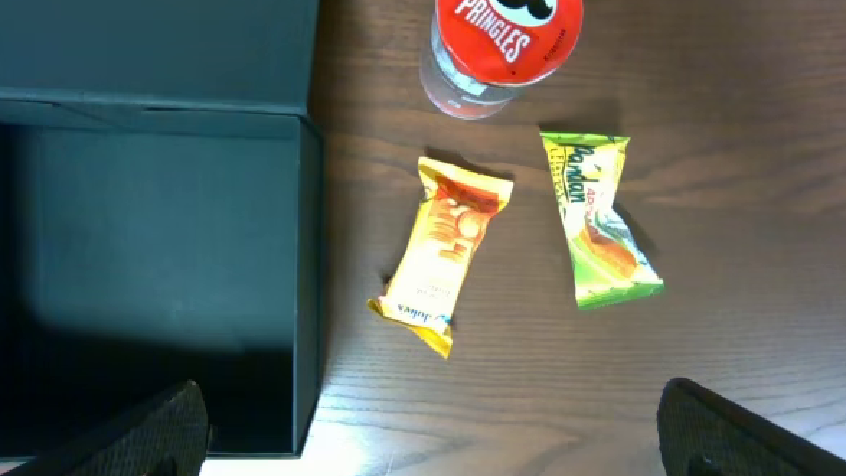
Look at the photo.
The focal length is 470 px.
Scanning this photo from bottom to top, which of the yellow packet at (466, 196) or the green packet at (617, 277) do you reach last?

the yellow packet

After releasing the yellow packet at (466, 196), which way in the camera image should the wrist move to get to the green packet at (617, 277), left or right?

right

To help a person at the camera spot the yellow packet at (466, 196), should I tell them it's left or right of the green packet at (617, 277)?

left

